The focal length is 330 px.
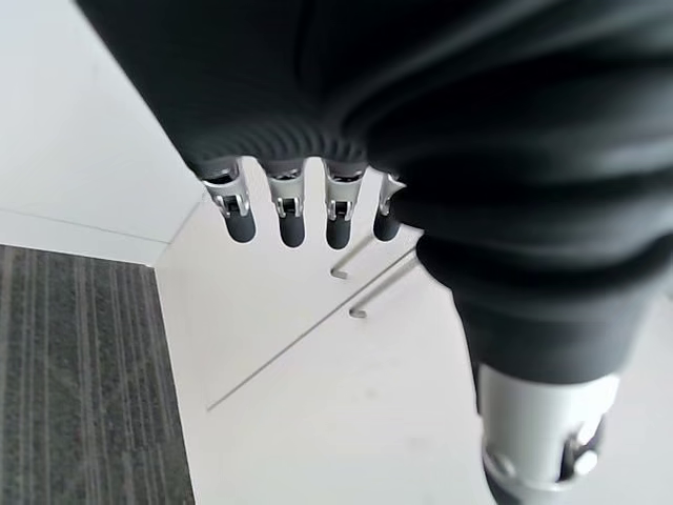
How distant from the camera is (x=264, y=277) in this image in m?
0.584

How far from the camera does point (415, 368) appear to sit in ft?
1.257

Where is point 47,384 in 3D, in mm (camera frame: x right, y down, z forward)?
(-490, 188, 541)

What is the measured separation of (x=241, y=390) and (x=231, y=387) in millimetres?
30

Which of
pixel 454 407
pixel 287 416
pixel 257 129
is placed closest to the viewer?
pixel 257 129

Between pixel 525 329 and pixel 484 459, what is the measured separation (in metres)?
0.047

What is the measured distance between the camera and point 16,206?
0.606 metres

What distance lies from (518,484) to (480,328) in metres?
0.045

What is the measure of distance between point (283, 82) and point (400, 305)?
14.11 inches

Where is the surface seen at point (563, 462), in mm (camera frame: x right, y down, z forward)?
(51, 45, 77)

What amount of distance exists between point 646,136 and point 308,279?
0.478m

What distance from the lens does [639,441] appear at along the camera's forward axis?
10.01 inches

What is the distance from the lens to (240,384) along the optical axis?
0.605 metres

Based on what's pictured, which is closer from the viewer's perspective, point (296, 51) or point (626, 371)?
point (296, 51)

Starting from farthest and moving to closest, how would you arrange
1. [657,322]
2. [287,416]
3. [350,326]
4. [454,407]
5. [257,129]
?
[287,416]
[350,326]
[454,407]
[657,322]
[257,129]

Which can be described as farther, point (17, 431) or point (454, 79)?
point (17, 431)

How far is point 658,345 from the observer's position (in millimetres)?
252

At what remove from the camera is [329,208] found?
168 mm

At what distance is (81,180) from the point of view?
0.611 meters

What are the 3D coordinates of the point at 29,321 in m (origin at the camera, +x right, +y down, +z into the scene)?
(-0.557, 0.090, 0.579)

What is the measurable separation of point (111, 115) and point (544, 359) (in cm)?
68.3

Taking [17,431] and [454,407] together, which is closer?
[454,407]

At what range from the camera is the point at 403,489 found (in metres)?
0.381
